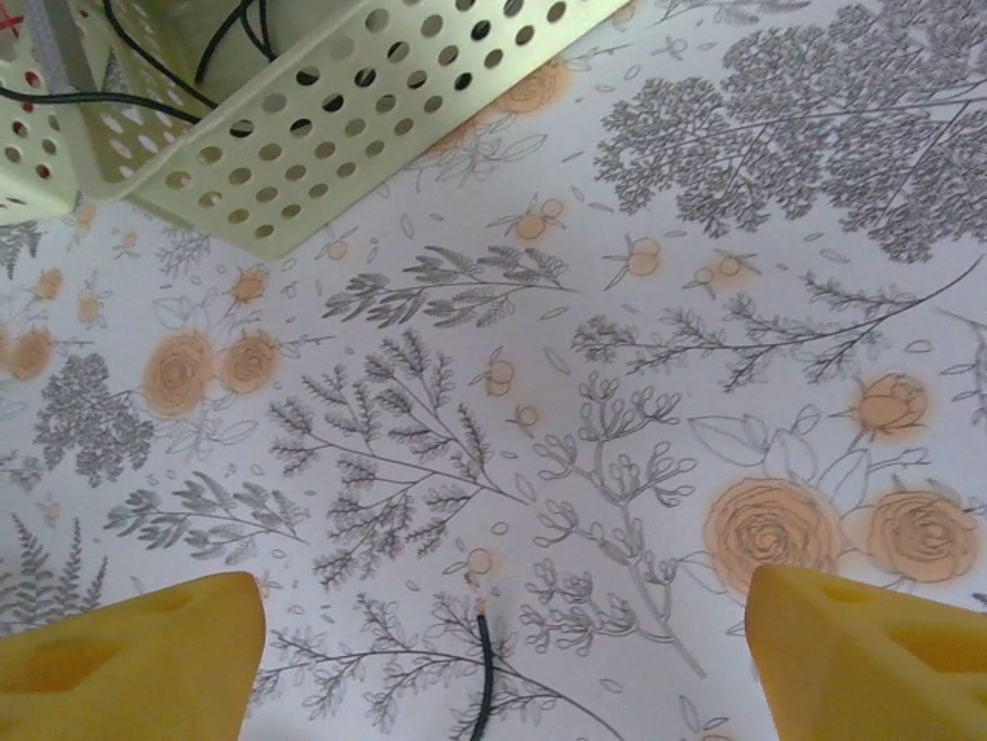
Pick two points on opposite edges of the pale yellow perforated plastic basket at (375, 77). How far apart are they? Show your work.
Real size: about 19.2 cm
Edges: (82, 183), (567, 45)
Size in the image = sqrt((567 - 82)^2 + (183 - 45)^2) = 504 px
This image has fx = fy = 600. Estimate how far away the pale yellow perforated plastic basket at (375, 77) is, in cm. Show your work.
Depth = focal length * real size / size in the image = 600 * 19.2 / 504 = 22.9 cm
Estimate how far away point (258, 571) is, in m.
0.244
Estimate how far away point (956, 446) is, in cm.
17.7
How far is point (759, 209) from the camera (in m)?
0.213
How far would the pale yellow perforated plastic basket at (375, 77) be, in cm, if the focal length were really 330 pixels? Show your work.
Depth = focal length * real size / size in the image = 330 * 19.2 / 504 = 12.6 cm
